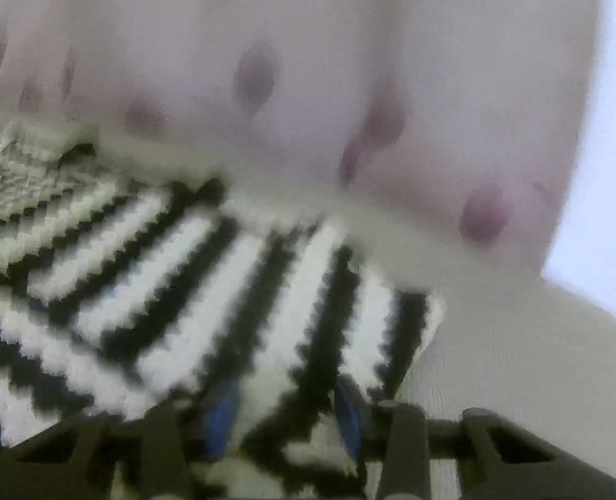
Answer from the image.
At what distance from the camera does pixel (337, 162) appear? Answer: 44.9 centimetres
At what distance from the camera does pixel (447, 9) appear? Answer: 31.7 centimetres
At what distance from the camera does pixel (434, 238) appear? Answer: 41.2 centimetres
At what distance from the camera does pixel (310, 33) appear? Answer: 39.7 centimetres
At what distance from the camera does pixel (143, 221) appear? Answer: 25.5 centimetres
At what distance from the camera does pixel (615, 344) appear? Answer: 33.3 centimetres
